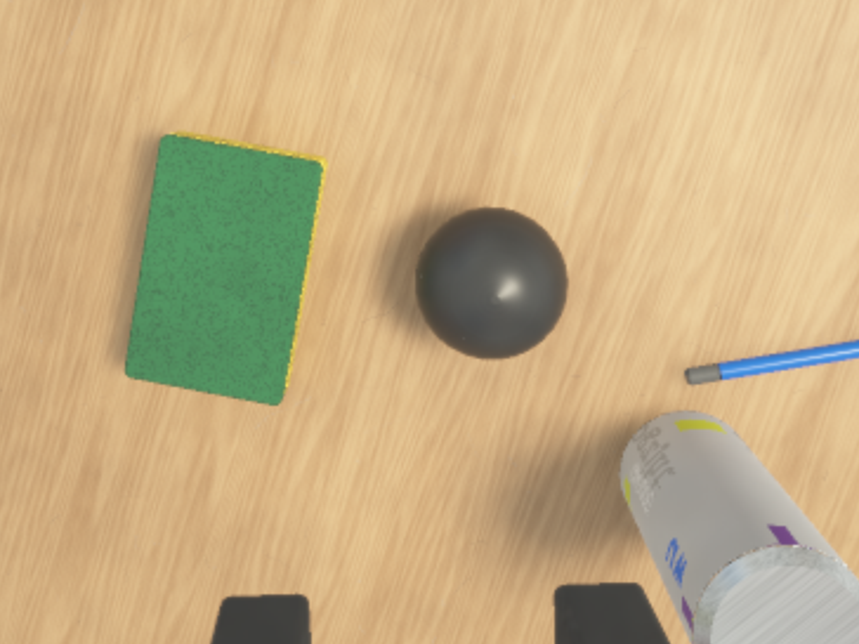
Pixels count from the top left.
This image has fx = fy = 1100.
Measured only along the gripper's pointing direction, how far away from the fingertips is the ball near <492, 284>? 28.2 cm
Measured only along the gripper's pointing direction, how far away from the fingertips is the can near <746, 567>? 20.3 cm
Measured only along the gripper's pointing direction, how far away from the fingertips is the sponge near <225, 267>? 31.8 cm
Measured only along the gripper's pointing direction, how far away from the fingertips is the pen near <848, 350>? 32.4 cm
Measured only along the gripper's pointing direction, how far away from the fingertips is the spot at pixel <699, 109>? 33.6 cm
